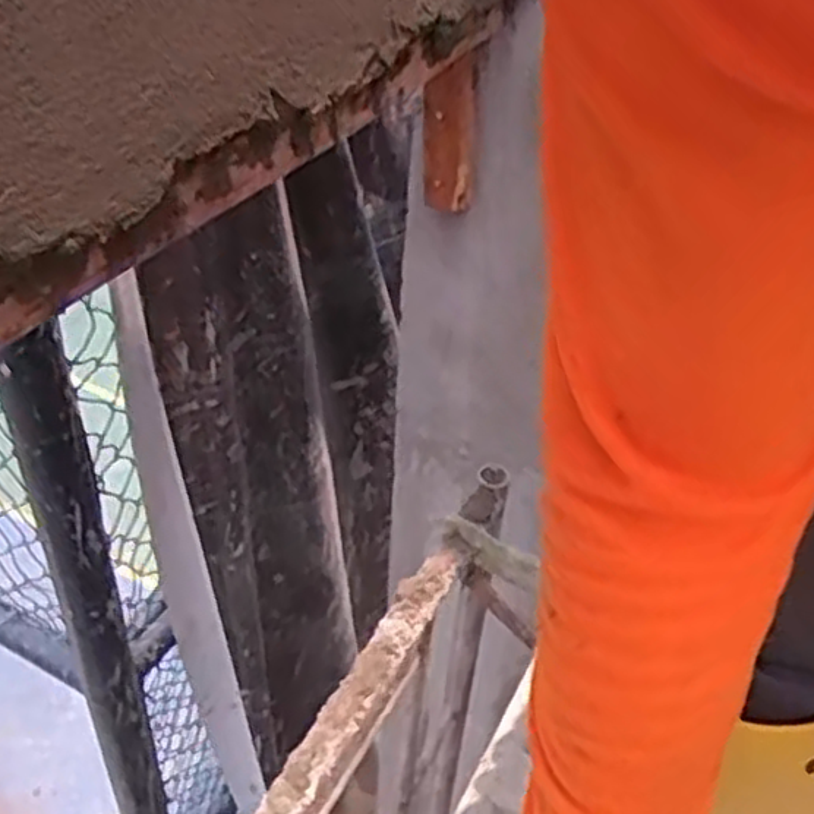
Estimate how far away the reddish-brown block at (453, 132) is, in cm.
110.7
